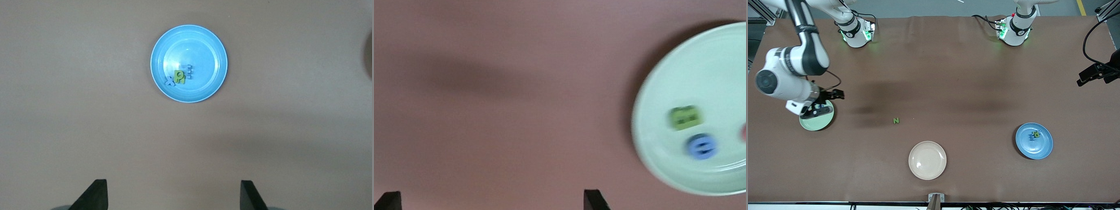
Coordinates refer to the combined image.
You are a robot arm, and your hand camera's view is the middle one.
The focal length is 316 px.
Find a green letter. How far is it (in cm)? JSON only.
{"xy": [684, 117], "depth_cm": 35.4}
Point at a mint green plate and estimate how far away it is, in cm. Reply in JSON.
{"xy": [723, 64], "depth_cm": 33.4}
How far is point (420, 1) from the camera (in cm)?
33.6
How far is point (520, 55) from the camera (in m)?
0.35
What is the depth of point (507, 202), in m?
0.41
